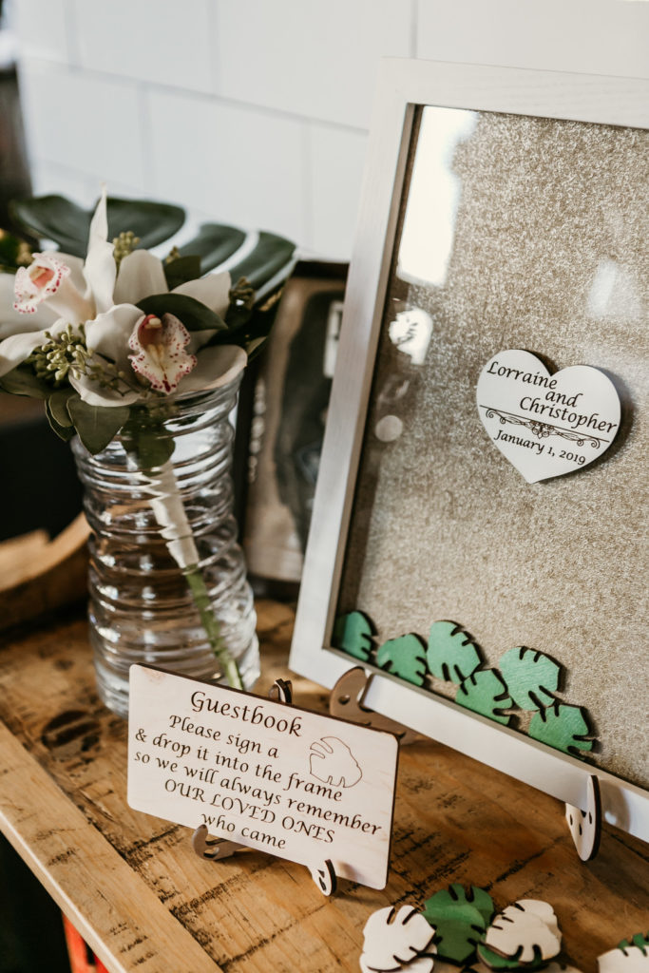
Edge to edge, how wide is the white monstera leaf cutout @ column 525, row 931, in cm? 3.6
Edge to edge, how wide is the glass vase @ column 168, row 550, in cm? 9.2
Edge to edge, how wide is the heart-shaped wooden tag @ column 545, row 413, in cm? 7.5
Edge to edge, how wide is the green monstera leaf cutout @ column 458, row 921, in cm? 3.2
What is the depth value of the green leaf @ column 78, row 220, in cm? 86.8
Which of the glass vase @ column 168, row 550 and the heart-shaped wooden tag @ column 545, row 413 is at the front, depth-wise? heart-shaped wooden tag
